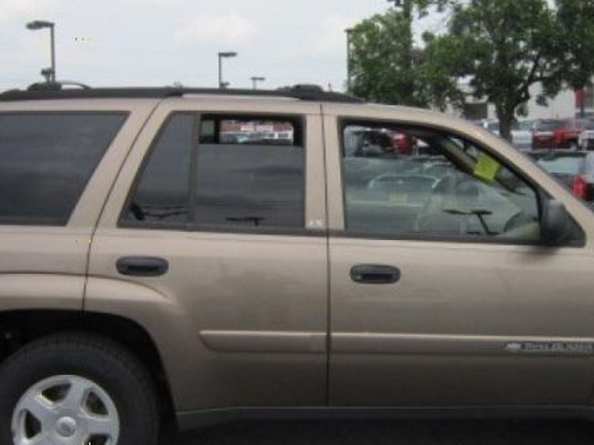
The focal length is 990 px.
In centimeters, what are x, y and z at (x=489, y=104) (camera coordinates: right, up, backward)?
(364, 223, -1841)

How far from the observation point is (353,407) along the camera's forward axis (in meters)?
4.42

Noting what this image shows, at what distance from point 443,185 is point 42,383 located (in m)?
1.96

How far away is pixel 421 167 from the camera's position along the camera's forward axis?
4.57 metres

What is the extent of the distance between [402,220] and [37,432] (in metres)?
1.83

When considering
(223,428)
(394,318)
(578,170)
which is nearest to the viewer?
(394,318)

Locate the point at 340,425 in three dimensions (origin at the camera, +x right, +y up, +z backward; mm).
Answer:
(243, -1111, -5460)

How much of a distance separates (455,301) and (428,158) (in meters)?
0.74

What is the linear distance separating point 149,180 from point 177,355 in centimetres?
78

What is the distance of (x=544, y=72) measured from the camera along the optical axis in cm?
1684

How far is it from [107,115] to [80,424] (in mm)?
1366

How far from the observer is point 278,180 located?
14.6 feet

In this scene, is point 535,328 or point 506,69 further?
point 506,69

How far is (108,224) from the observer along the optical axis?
4333 mm

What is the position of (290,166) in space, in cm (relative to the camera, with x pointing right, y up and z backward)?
(-3, 25, -445)

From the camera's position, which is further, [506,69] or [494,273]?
[506,69]

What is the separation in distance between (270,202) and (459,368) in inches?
43.6

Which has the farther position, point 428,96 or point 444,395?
point 428,96

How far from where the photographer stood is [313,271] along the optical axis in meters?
4.26

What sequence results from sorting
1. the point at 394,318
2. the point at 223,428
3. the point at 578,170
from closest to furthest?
the point at 394,318 → the point at 223,428 → the point at 578,170

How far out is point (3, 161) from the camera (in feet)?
14.7

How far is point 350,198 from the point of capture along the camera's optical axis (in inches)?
173

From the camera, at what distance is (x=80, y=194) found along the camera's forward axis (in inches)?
172
